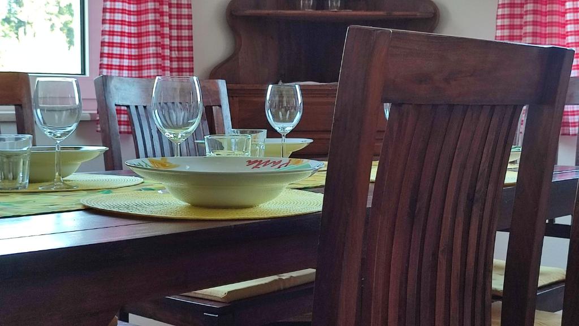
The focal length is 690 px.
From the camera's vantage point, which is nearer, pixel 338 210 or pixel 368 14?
pixel 338 210

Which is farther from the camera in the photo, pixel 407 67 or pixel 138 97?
pixel 138 97

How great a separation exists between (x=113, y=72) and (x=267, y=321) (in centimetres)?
162

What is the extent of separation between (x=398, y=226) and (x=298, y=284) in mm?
846

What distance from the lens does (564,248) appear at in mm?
2875

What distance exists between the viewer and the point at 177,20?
9.36 feet

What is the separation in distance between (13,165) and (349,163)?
0.68 m

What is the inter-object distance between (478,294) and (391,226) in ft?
0.69

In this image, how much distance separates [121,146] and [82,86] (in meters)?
0.29

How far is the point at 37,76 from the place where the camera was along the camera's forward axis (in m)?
2.64

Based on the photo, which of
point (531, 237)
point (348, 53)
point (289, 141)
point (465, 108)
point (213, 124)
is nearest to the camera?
point (348, 53)

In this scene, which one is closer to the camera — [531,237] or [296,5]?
[531,237]

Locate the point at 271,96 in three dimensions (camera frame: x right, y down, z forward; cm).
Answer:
(-4, -13, 138)

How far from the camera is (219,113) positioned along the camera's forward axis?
75.5 inches

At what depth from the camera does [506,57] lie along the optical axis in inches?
26.6

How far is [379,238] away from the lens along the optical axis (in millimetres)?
619

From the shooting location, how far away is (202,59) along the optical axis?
296cm

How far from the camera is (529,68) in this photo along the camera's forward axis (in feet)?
2.32

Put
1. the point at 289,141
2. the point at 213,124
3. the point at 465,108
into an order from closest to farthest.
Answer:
the point at 465,108, the point at 289,141, the point at 213,124

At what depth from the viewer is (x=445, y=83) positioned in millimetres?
610

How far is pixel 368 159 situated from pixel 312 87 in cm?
212

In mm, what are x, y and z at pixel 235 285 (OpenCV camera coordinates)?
(-106, 241, 1352)

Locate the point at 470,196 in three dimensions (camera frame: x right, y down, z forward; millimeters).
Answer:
(191, 36, 726)
